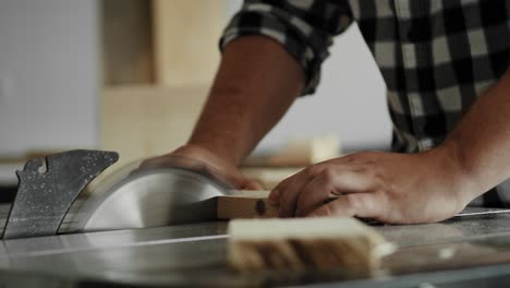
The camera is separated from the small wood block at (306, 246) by 89.7 centimetres.
